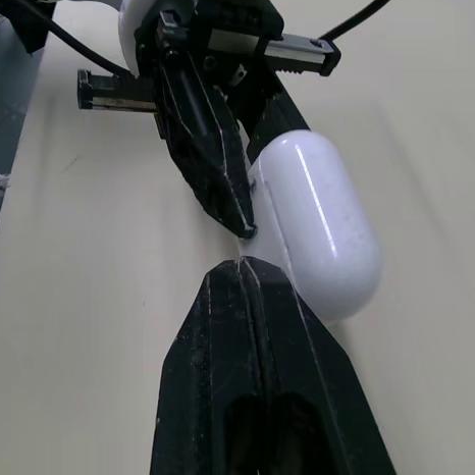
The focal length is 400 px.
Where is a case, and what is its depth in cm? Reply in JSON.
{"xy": [321, 221], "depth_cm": 9.8}
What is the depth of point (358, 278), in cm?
9.3
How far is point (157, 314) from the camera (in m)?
0.21
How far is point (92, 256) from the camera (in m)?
0.24
